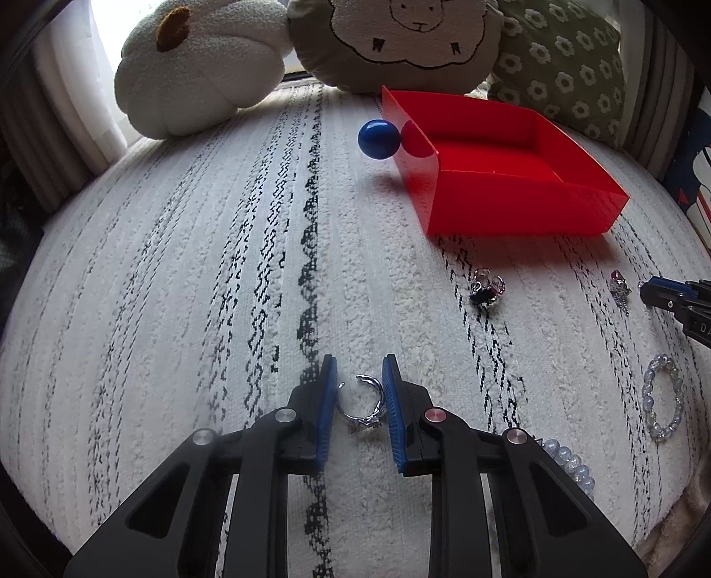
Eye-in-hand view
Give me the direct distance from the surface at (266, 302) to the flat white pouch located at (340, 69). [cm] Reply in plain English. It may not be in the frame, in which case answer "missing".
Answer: missing
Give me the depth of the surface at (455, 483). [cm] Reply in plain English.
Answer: The surface at (455, 483) lies at roughly 5.1 centimetres from the camera.
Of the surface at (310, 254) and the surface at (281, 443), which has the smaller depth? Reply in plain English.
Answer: Measured from the camera, the closer of the surface at (310, 254) and the surface at (281, 443) is the surface at (281, 443).
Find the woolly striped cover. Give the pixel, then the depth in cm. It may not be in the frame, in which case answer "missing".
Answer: (221, 266), 17.4 centimetres
